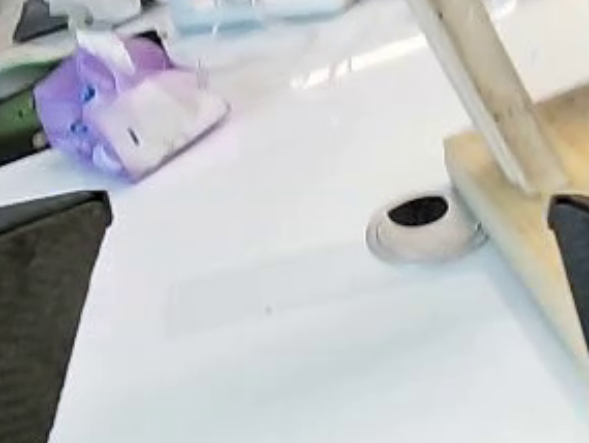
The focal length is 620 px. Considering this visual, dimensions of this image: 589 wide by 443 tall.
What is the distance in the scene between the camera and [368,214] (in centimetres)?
31.7

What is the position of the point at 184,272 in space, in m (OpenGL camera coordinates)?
(-0.056, -0.025, -0.325)

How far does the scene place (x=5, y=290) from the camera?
0.072 meters

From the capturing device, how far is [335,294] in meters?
0.278

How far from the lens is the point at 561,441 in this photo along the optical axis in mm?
194

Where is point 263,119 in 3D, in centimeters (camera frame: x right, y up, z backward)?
(-2.2, 7.4, -44.7)

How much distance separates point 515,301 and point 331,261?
8.8cm

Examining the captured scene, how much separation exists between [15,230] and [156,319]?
23.3cm

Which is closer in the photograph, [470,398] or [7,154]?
[470,398]

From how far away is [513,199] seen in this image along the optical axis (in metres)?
0.250

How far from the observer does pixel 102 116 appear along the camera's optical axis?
41.8cm

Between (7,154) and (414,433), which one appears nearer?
(414,433)

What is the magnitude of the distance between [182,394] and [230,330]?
1.35 inches

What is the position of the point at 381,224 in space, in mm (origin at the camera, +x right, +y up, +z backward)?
(43, -1, -304)

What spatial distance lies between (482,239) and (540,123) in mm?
62

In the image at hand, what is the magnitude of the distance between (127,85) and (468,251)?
0.875ft

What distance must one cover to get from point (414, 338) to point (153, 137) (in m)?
0.257

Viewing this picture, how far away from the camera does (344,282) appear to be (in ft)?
0.928

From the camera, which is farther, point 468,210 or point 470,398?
point 468,210

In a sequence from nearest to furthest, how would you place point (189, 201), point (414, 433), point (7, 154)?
1. point (414, 433)
2. point (189, 201)
3. point (7, 154)

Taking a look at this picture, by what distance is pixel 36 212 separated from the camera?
81 millimetres

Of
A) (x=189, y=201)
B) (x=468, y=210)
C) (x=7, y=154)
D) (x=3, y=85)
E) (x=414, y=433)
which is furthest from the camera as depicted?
(x=3, y=85)

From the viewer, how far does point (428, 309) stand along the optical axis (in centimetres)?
25.4
